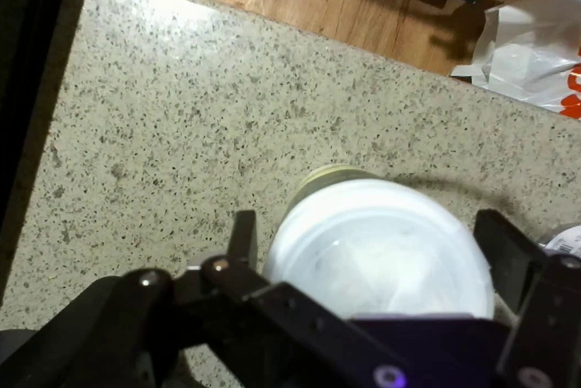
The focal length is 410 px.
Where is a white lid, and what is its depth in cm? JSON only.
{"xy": [374, 249], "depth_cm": 14.3}
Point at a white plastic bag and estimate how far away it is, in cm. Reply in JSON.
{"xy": [542, 57], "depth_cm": 94.1}
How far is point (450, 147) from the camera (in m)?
0.346
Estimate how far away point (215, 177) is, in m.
0.356
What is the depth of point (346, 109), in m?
0.346
